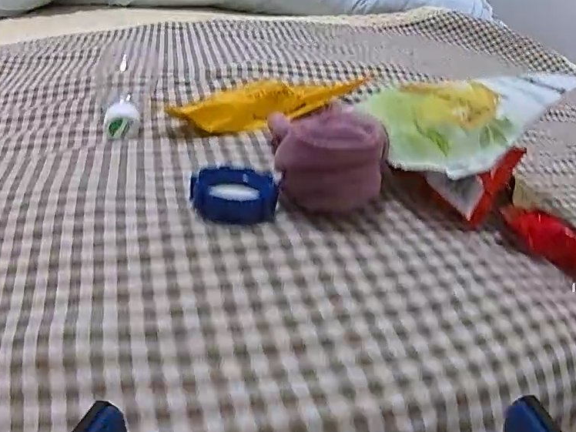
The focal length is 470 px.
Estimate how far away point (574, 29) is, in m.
1.325
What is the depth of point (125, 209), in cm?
27.2
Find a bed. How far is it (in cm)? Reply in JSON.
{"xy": [240, 308], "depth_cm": 22.6}
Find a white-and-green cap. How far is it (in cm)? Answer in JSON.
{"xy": [122, 114], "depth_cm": 36.1}
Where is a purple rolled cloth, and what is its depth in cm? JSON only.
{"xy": [334, 158], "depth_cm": 26.1}
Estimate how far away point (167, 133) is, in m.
0.367
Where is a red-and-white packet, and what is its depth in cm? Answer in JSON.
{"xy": [472, 187], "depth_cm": 30.8}
